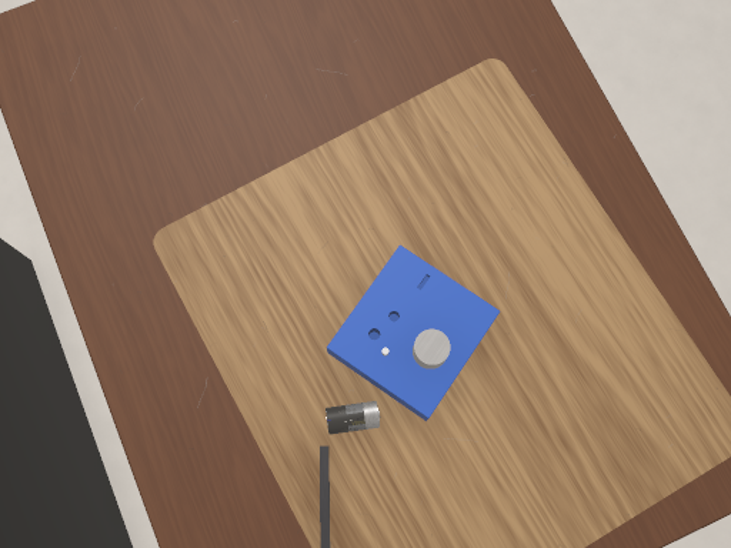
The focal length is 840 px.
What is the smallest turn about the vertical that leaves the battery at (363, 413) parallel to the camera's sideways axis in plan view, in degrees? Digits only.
8
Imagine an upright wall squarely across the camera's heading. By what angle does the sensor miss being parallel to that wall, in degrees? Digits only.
75
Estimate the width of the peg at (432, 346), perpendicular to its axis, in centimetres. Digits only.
3
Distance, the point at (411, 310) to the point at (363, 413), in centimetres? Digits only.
11
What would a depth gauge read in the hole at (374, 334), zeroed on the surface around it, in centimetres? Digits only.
2
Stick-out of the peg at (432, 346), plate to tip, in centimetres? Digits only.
3
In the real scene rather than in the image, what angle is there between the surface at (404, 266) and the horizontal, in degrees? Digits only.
0
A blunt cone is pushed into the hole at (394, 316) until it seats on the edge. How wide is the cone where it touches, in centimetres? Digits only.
1
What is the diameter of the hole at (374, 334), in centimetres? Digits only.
1
